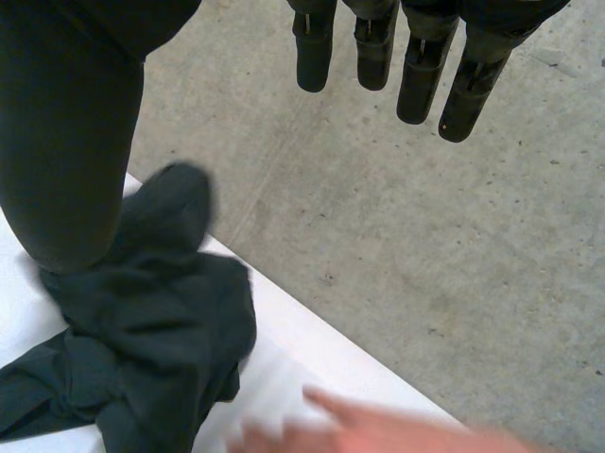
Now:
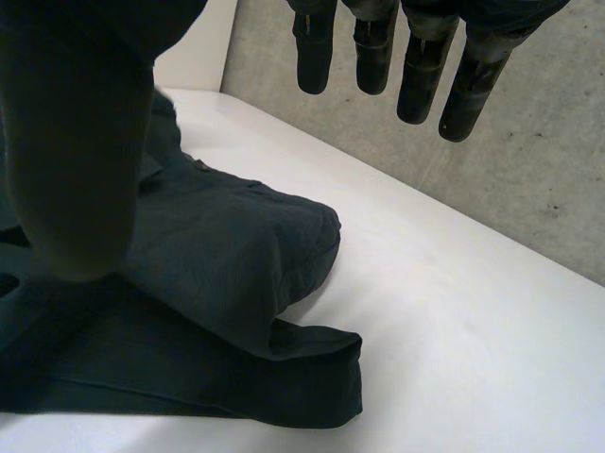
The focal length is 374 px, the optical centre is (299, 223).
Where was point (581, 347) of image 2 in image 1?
[312, 406]
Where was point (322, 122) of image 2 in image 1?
[147, 167]
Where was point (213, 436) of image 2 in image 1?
out of view
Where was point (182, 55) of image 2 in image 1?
out of view
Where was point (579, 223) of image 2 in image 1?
[345, 292]
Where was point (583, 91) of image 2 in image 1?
[353, 187]
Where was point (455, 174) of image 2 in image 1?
[258, 237]
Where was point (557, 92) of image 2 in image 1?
[336, 184]
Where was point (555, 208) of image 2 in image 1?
[330, 277]
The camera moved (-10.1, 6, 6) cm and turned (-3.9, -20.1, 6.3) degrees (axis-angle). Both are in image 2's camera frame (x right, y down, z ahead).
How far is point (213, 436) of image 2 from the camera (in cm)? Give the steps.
In image 1: out of view, so can't triangulate
Estimated depth ~ 21.2 cm
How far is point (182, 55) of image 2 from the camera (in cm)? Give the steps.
In image 1: out of view, so can't triangulate
Estimated depth ~ 82.4 cm
